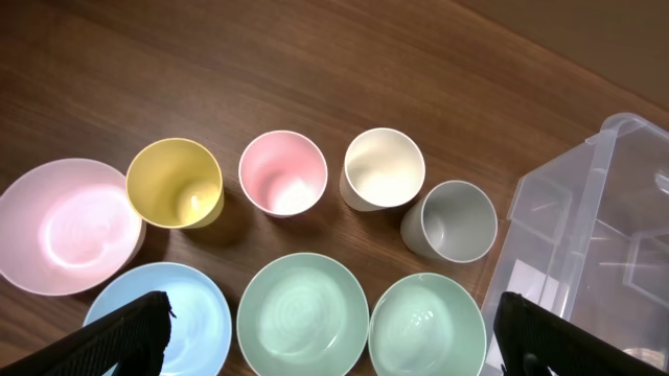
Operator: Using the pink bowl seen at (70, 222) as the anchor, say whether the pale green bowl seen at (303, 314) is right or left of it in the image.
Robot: right
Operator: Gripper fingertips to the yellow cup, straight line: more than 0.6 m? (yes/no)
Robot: No
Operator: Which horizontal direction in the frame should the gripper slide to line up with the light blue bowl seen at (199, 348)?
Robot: left
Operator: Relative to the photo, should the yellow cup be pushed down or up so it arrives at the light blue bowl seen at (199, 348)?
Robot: down
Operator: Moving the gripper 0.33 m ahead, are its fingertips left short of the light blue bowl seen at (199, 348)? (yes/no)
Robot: No
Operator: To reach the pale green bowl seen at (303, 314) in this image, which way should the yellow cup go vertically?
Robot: down
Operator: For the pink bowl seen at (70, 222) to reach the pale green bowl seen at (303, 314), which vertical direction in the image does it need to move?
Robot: down
